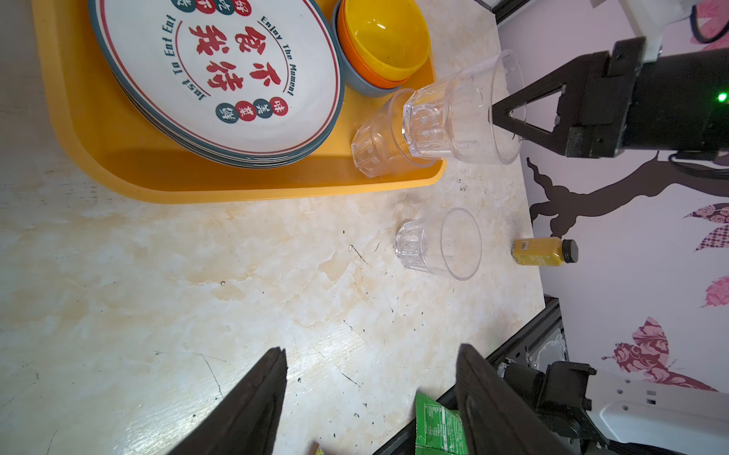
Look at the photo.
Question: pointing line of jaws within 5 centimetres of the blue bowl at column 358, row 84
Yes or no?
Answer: no

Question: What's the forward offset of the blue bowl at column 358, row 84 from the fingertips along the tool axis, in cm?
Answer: Estimated 28.5 centimetres.

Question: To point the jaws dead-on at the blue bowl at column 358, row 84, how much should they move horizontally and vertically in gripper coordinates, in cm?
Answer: You'd move 0.7 centimetres left and 8.3 centimetres up.

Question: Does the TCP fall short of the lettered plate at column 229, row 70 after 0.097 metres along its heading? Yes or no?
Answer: yes

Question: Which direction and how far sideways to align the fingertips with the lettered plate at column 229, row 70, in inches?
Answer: Estimate: 4.9 inches left.

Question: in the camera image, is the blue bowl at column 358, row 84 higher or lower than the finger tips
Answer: In the camera image, the blue bowl at column 358, row 84 appears higher than the finger tips.

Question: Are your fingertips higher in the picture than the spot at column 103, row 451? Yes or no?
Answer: Yes.

